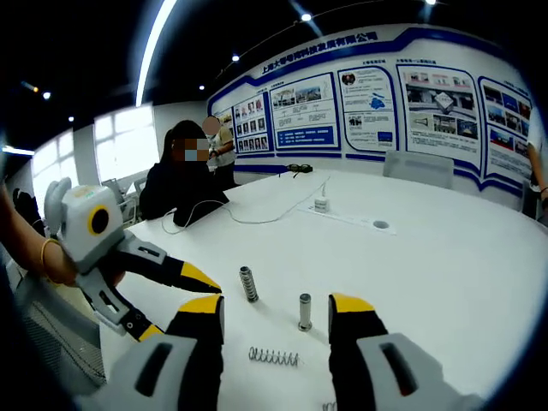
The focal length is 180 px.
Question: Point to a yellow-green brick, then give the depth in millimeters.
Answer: No yellow-green brick visible

Question: Please determine how far apart the point at x=321, y=322 and the point at x=287, y=268 are. Report lengths in millimeters. Number only.
Answer: 120

Question: What is the Euclidean distance between the point at x=343, y=277 and the point at x=370, y=279 (millimeters)? Number only.
Answer: 43

